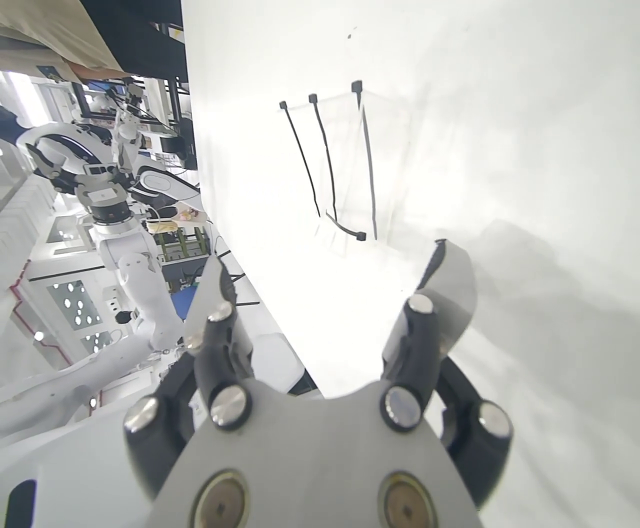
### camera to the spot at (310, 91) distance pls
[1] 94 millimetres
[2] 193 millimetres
[2] 193 millimetres

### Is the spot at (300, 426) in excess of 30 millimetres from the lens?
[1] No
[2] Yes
[2] Yes

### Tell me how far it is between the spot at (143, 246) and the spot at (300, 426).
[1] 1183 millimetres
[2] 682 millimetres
[2] 682 millimetres

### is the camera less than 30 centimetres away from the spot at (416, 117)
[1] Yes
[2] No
[1] Yes

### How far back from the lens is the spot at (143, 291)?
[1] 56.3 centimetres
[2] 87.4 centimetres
[1] 56.3 centimetres

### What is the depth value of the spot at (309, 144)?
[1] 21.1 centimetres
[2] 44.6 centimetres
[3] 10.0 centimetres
[1] 21.1 centimetres

